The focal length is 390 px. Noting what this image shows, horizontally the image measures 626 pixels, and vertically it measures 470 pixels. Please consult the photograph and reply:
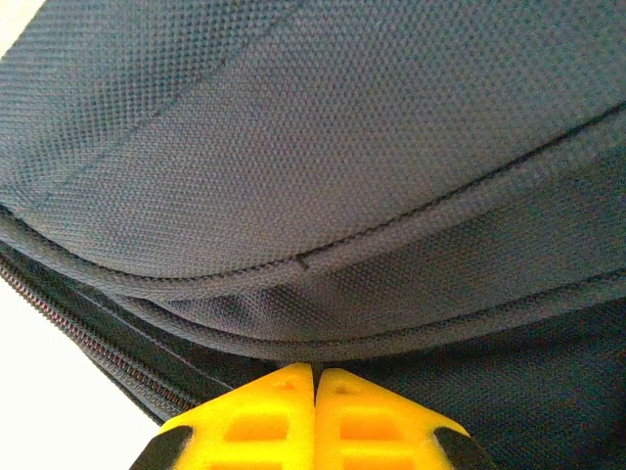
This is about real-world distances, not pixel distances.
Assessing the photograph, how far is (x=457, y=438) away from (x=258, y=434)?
0.113 feet

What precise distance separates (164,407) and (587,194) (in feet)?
0.334

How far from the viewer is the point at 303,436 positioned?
2.40 inches

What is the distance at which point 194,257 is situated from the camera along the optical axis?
0.071 metres

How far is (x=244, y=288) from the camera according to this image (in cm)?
7.2

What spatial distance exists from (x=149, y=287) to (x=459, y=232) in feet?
0.189

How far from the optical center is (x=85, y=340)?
100 millimetres

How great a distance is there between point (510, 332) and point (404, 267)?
2.9cm

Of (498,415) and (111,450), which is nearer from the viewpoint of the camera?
(498,415)

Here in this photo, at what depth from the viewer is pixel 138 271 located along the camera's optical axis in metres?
0.072

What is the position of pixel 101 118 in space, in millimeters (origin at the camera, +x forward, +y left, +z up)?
(64, 35, 20)

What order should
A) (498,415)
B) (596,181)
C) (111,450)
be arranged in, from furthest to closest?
(111,450) > (498,415) > (596,181)

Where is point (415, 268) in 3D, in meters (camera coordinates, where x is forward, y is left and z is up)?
(0.074, -0.019, -0.006)

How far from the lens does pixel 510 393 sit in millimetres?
81

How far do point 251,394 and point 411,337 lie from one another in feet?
0.112

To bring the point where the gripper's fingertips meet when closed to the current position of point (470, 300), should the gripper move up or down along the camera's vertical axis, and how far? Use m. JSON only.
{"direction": "up", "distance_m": 0.023}

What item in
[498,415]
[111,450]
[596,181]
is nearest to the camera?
[596,181]

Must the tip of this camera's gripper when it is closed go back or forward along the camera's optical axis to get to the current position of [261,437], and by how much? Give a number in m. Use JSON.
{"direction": "back", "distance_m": 0.024}

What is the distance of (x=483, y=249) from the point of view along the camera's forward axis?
0.069 meters

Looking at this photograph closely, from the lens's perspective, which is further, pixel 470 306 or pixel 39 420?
pixel 39 420

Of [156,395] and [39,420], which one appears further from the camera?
[39,420]

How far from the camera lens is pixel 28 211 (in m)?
0.068

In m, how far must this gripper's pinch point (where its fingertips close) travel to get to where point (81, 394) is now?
0.162

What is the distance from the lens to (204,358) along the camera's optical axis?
0.324 feet

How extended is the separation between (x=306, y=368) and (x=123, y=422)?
0.152 metres

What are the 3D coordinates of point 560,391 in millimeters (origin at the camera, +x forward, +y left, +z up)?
(80, -52, -32)

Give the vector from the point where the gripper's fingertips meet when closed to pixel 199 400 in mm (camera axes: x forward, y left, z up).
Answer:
(3, 29, -5)
